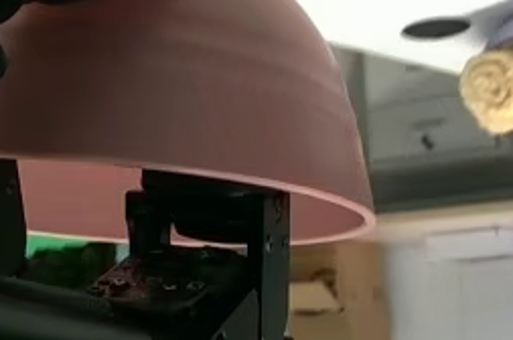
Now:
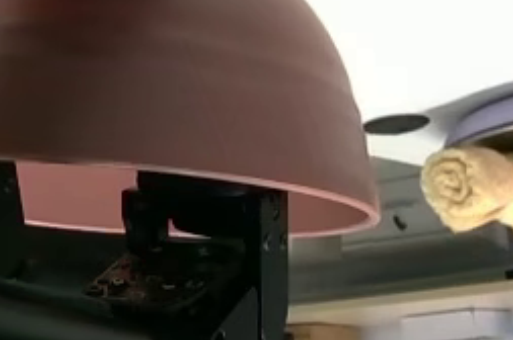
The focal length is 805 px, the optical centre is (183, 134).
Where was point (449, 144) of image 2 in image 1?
[489, 48]
